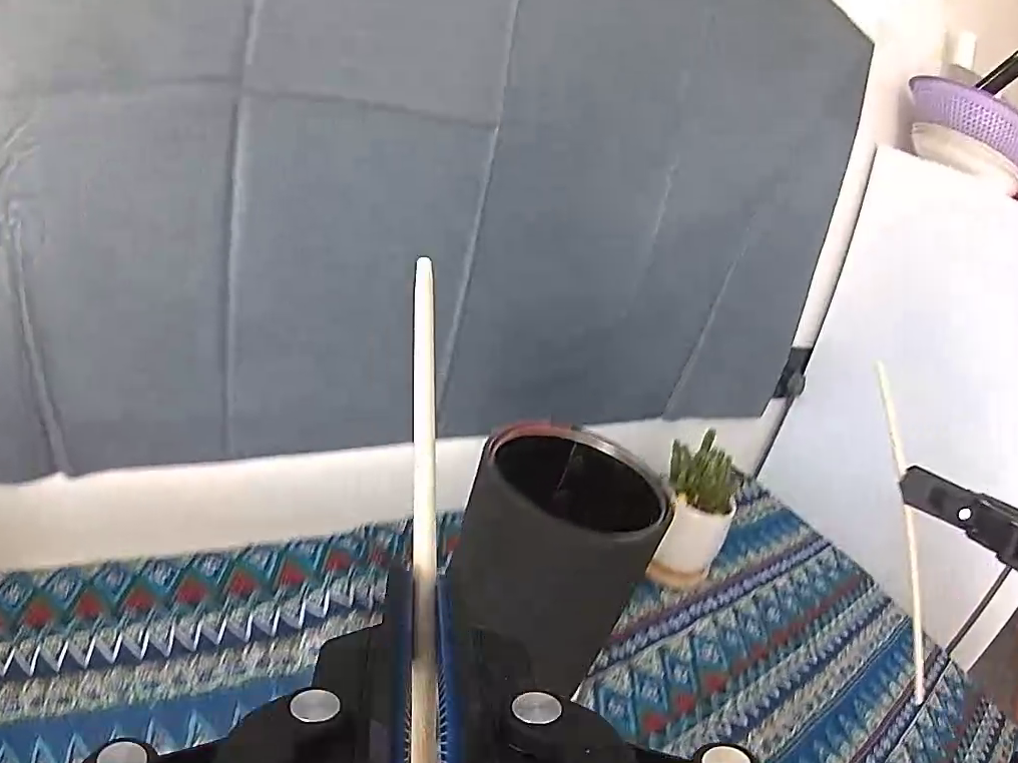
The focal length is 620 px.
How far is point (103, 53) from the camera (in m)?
0.31
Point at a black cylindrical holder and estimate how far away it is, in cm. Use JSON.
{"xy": [562, 530], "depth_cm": 27.2}
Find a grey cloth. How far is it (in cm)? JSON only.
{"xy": [133, 86], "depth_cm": 32.8}
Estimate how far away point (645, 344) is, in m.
0.67
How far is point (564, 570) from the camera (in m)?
0.28
